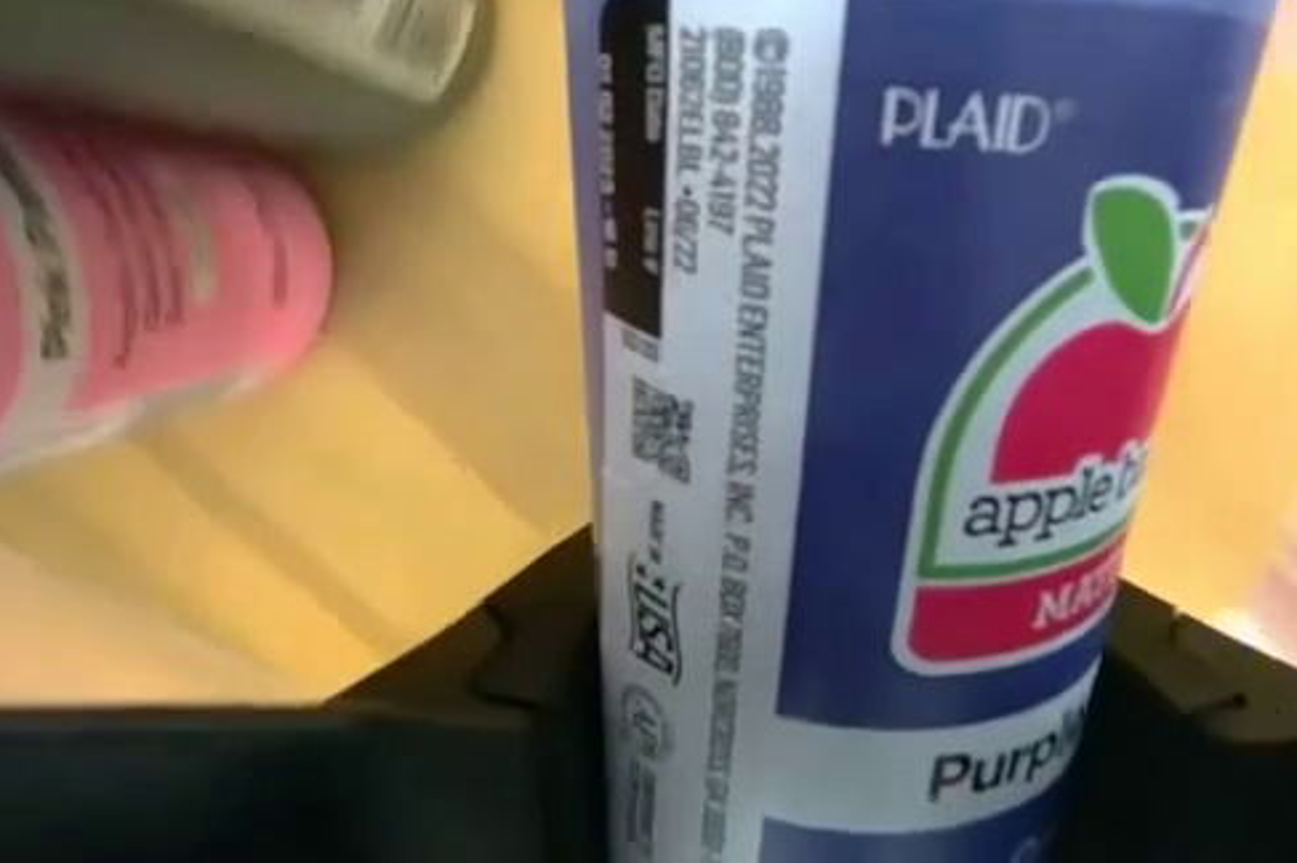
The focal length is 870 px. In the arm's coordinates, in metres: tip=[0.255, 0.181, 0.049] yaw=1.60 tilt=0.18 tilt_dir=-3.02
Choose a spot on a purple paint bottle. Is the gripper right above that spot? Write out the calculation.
Purple paint bottle: pixel (938, 360)
Where the gripper would land: (805, 532)
Offset right in the picture ≈ 0.004 m
Offset up in the picture ≈ 0.030 m
Picture right, in the arm's axes = (cos(yaw), sin(yaw)) = (cos(1.60), sin(1.60)) = (-0.029, 1.000)
Picture up, in the arm's axes = (-sin(yaw), cos(yaw)) = (-1.000, -0.029)
Move = offset right · picture right + offset up · picture up = 0.004 · (-0.029, 1.000) + 0.030 · (-1.000, -0.029) = (-0.030, 0.003) m
Goal = tip + move = (0.255, 0.181) + (-0.030, 0.003) = (0.225, 0.184) m
Length of the move = √((-0.030)² + 0.003²) = 0.030 m
Lined up (within 0.02 m)? 0.030 ≥ 0.02, so no
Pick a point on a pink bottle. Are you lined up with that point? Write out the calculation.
Pink bottle: pixel (99, 278)
Where the gripper would land: (805, 532)
Offset right in the picture ≈ -0.095 m
Offset up in the picture ≈ 0.031 m
Picture right, in the arm's axes = (cos(yaw), sin(yaw)) = (cos(1.60), sin(1.60)) = (-0.029, 1.000)
Picture up, in the arm's axes = (-sin(yaw), cos(yaw)) = (-1.000, -0.029)
Move = offset right · picture right + offset up · picture up = -0.095 · (-0.029, 1.000) + 0.031 · (-1.000, -0.029) = (-0.028, -0.096) m
Goal = tip + move = (0.255, 0.181) + (-0.028, -0.096) = (0.227, 0.085) m
Length of the move = √((-0.028)² + (-0.096)²) = 0.100 m
Lined up (within 0.02 m)? 0.100 ≥ 0.02, so no
